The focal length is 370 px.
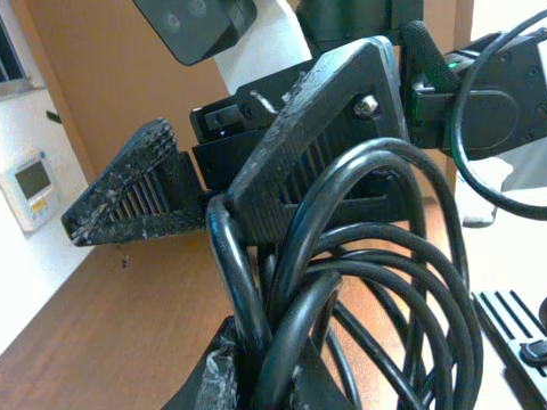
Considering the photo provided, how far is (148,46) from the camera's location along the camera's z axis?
757 mm

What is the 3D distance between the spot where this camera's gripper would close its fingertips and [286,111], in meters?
0.07

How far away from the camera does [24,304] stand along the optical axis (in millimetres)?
656

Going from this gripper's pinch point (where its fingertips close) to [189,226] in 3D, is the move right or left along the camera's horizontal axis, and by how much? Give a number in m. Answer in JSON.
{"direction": "left", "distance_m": 0.045}

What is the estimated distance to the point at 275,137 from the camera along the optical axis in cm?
10.7

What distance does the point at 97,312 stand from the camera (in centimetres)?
65.6

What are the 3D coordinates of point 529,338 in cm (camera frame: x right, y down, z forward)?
(30.8, 16.2, 44.4)

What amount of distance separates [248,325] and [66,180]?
0.86 m

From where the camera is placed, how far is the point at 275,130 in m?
0.11

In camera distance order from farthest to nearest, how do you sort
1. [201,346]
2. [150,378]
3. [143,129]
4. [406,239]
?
[201,346]
[150,378]
[143,129]
[406,239]

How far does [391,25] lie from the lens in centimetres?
21.7

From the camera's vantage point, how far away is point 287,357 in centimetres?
7.0

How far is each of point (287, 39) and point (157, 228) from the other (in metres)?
0.11

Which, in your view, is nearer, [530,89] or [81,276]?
[530,89]

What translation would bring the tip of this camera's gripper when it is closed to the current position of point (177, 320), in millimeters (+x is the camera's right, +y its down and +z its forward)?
(-157, 157, 513)

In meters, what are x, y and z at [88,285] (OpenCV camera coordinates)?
(-0.375, 0.163, 0.742)

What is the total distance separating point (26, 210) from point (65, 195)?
124mm

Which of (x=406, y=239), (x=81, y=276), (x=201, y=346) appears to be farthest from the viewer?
(x=81, y=276)

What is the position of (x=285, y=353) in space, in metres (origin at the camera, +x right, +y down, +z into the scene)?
(0.002, 0.028, 0.070)

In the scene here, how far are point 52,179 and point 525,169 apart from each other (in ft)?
8.96

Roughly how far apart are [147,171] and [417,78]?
0.17 m

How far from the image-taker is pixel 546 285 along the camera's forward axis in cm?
55.0

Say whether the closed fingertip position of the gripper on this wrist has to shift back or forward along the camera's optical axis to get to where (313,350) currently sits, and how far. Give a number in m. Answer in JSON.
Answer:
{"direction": "back", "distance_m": 0.021}

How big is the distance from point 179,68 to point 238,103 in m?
0.67

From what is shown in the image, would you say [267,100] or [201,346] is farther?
[201,346]

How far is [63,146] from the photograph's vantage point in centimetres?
82.3

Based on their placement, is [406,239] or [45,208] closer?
[406,239]
